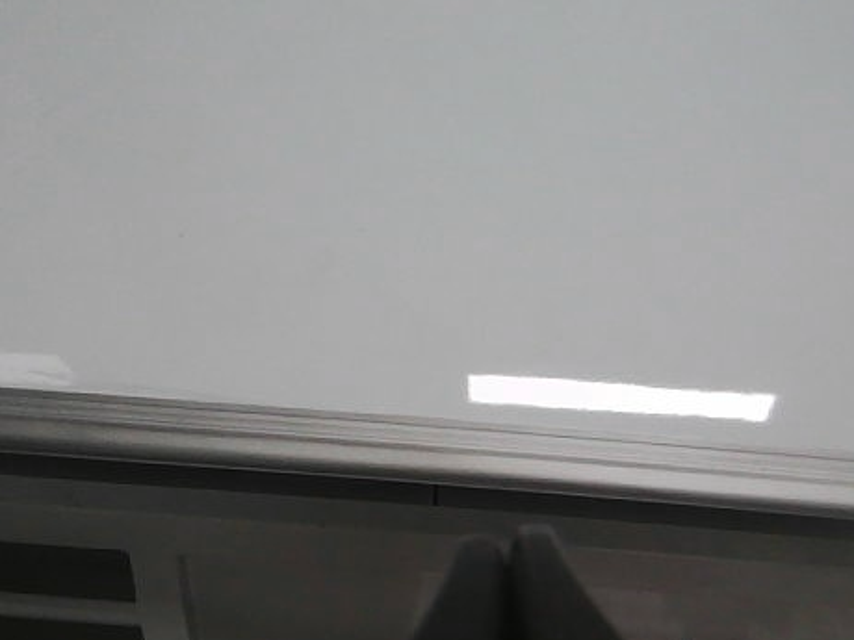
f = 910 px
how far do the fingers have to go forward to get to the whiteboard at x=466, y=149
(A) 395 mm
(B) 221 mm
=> B
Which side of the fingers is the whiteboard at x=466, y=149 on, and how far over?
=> Left by 13 mm
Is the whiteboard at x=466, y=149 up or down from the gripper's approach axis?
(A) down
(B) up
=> B
